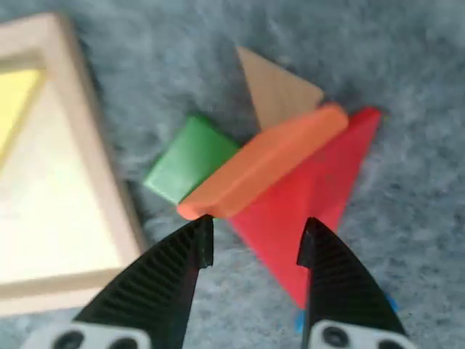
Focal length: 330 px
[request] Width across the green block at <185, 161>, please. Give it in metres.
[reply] 0.020
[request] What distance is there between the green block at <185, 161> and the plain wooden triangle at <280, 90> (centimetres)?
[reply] 4.5
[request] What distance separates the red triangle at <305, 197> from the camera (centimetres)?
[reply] 13.3
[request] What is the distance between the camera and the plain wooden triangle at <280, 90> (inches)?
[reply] 4.7
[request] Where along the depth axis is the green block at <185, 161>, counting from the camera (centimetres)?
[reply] 13.0
